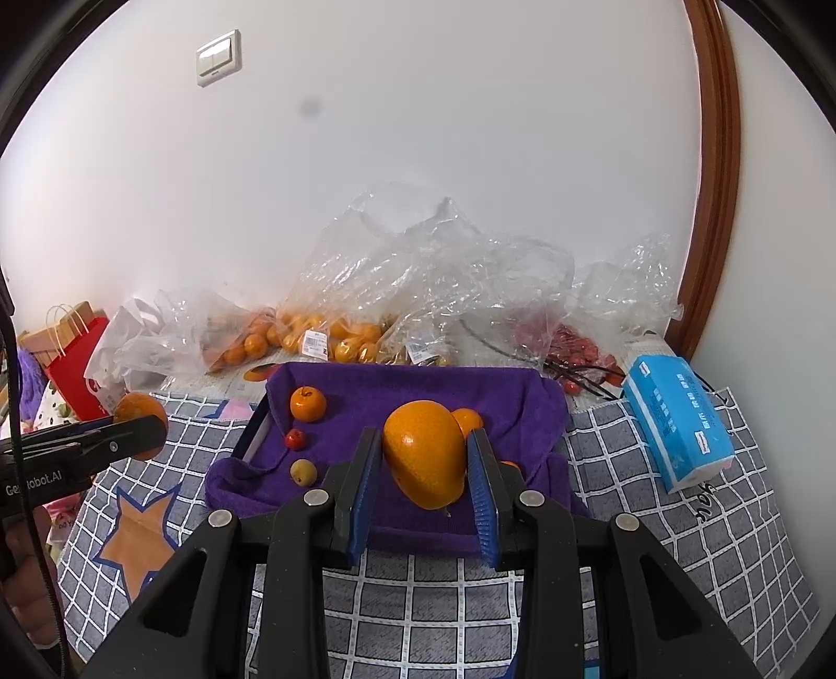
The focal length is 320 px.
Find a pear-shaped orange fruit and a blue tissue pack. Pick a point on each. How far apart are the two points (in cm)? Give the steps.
Pear-shaped orange fruit: at (426, 452), depth ≈ 10.7 cm
Blue tissue pack: at (677, 423), depth ≈ 24.3 cm
Difference in the image plane ≈ 25.4 cm
Depth difference = 24.3 - 10.7 = 13.6 cm
Straight-line distance = √(difference in the image plane² + depth difference²) = √(25.4² + 13.6²) = 28.8 cm
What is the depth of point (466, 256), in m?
0.331
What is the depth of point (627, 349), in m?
0.419
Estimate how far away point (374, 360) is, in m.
0.437
